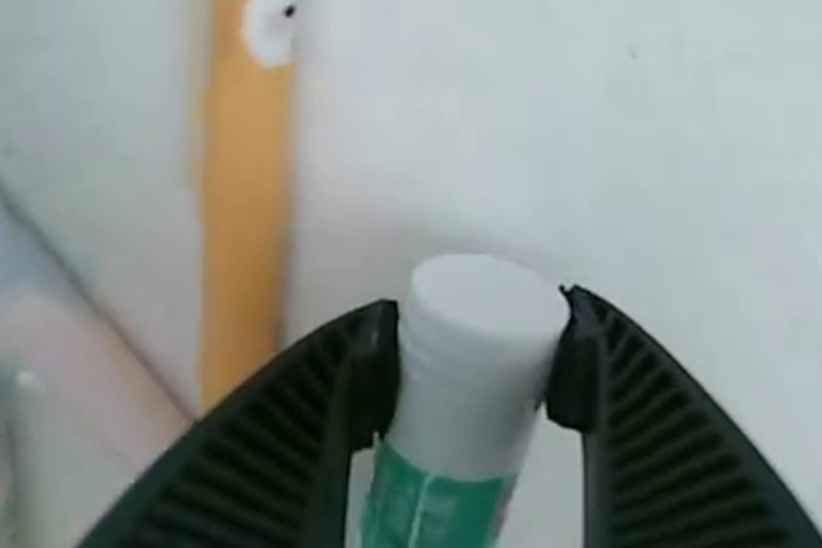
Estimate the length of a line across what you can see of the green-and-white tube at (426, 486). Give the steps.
Actual span ≈ 1.9 cm
Edge pixels: (377, 471), (506, 511)
Span in the image = sqrt((506 - 377)^2 + (511 - 471)^2) = 135 px
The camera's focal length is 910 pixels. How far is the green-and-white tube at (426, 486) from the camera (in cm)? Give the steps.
Depth = focal length * actual span / span in the image = 910 * 1.9 / 135 = 12.8 cm
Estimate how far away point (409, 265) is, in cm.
13.1
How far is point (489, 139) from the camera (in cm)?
12.1
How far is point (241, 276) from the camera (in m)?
0.13
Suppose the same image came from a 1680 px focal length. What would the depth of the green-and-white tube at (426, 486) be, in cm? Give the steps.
Depth = focal length * actual span / span in the image = 1680 * 1.9 / 135 = 23.6 cm
